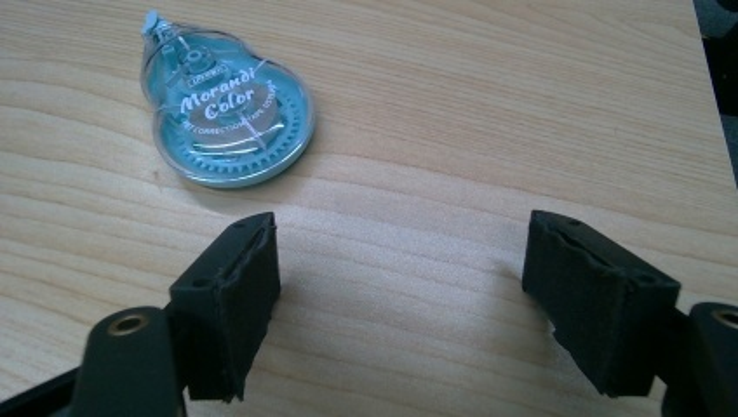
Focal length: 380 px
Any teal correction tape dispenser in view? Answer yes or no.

Yes

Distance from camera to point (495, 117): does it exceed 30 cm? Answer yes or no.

No

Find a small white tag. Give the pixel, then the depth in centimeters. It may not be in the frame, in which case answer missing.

missing

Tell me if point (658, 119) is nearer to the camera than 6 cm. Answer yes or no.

No

